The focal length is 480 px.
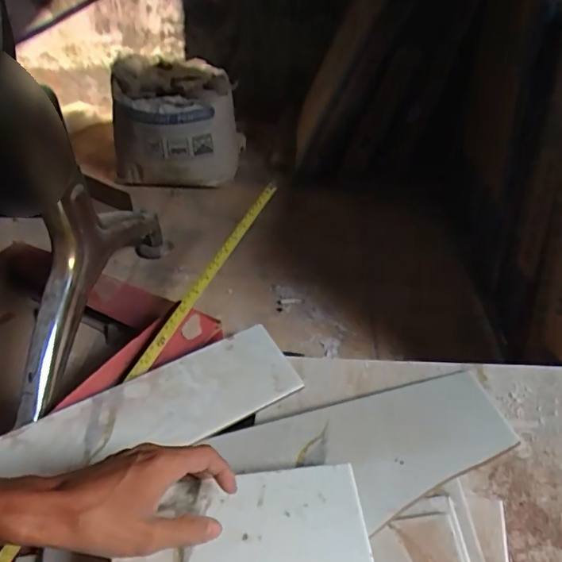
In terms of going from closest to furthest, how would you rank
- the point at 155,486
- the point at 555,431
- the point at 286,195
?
the point at 155,486
the point at 555,431
the point at 286,195

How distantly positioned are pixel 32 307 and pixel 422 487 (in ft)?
1.99

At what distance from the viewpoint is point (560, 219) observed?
0.52 meters

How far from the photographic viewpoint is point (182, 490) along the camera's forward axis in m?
0.41

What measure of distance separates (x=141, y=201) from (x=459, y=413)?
76.0 cm

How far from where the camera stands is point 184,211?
3.257ft

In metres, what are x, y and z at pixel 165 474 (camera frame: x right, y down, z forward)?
(-0.080, 0.134, 0.336)

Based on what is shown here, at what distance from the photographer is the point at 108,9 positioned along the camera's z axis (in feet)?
3.85

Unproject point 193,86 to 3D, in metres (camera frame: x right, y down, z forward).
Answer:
(-0.168, -0.374, 0.928)

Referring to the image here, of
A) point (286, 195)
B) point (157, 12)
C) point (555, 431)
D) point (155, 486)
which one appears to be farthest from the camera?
point (157, 12)

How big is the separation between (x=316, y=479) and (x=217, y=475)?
8.9 centimetres

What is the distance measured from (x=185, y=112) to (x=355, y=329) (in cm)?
50.4

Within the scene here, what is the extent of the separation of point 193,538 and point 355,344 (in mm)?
400

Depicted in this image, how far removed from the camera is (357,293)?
0.73 m

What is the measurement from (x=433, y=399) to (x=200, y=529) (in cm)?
26.5

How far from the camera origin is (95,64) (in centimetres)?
122.8

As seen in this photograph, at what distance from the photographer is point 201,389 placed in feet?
1.71

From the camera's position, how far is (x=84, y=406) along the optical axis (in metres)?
0.49

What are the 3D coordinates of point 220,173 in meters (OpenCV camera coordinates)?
(-0.124, -0.220, 0.991)

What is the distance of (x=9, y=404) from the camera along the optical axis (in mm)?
603

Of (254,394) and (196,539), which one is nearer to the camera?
(196,539)

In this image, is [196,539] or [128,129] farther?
[128,129]

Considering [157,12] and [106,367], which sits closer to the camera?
[106,367]
